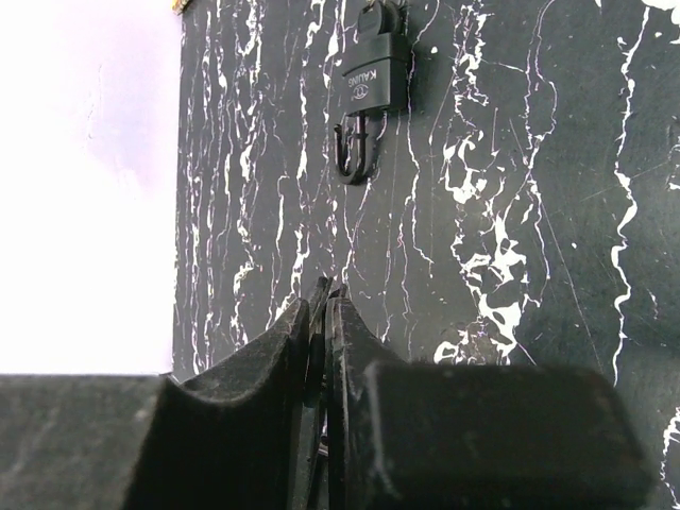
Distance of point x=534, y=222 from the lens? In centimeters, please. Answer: Around 23.2cm
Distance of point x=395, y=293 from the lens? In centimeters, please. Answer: Around 31.5cm
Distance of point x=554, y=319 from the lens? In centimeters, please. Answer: Around 22.4cm
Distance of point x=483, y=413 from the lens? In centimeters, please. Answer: Around 3.2cm
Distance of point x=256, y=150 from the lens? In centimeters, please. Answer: Around 48.4cm
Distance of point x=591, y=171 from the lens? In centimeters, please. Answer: Around 20.9cm
